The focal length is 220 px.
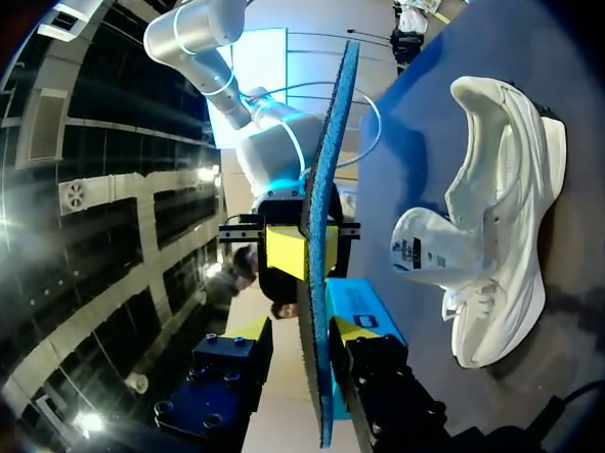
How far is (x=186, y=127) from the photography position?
180.32 inches

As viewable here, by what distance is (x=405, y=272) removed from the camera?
0.437 ft

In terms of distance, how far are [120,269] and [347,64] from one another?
4586 mm

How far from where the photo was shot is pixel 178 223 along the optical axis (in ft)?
15.720

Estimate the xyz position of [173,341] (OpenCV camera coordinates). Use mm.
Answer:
(-3275, 2869, 4205)

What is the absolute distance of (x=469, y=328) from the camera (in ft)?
0.480

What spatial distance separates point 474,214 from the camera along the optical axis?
15.4 cm

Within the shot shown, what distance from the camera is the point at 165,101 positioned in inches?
143.59

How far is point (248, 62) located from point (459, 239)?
1.684 meters

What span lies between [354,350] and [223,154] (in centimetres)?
235.6

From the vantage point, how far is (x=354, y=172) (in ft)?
6.921

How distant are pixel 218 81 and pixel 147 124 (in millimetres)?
4611

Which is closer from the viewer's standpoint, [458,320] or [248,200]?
[458,320]

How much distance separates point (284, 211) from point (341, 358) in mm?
152

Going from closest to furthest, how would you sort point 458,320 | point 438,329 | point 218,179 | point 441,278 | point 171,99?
1. point 441,278
2. point 458,320
3. point 438,329
4. point 171,99
5. point 218,179

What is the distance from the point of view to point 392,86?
50.4 centimetres

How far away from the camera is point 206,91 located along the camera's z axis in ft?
1.400

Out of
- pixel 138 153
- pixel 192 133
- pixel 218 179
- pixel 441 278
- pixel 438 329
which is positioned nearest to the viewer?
pixel 441 278

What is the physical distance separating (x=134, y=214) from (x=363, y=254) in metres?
4.440

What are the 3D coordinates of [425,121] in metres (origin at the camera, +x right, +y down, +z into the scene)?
(0.252, -0.220, 0.356)

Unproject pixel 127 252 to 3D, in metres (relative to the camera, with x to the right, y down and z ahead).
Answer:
(-3.408, 0.458, 3.181)

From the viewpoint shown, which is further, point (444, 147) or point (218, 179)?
point (218, 179)

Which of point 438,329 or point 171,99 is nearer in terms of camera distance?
point 438,329
